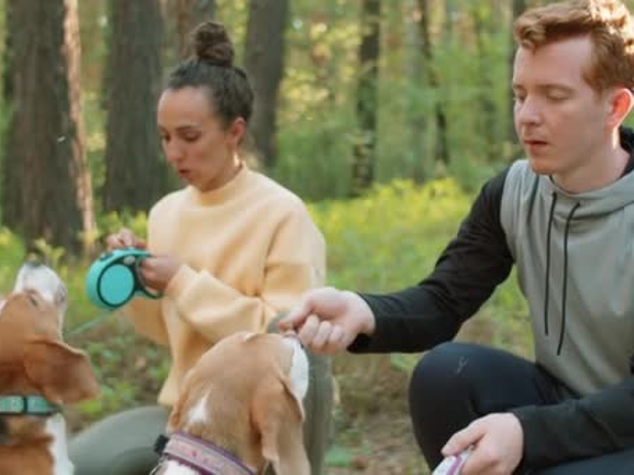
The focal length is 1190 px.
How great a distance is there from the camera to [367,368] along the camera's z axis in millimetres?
7271

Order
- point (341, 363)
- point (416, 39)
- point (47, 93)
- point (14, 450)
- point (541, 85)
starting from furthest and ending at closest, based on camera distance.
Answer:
1. point (416, 39)
2. point (47, 93)
3. point (341, 363)
4. point (14, 450)
5. point (541, 85)

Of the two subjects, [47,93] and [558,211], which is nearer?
[558,211]

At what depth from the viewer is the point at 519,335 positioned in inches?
280

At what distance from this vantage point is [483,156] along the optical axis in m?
28.7

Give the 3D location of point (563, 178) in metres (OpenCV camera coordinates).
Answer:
(0.78, -0.19, 3.74)

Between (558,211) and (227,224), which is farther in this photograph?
(227,224)

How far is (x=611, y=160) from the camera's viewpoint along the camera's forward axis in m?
3.73

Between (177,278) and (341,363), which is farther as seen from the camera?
(341,363)

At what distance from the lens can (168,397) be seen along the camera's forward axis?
191 inches

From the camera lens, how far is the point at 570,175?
3.72 metres

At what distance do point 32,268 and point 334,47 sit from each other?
24789mm

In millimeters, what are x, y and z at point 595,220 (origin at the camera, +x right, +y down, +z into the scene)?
(878, -55, 3716)

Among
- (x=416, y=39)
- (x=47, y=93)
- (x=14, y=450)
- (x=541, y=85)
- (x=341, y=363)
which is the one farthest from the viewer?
(x=416, y=39)

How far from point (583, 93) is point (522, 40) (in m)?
0.25

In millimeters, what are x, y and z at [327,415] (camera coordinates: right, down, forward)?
(40, 690, 4591)

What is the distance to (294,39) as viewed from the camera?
2913 cm

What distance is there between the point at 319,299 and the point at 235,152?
4.33ft

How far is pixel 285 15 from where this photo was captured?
15773 millimetres

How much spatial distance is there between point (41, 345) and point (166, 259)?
2.15ft

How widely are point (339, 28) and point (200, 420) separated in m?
25.1

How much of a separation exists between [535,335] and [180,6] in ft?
18.8

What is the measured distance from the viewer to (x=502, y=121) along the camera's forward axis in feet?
96.6
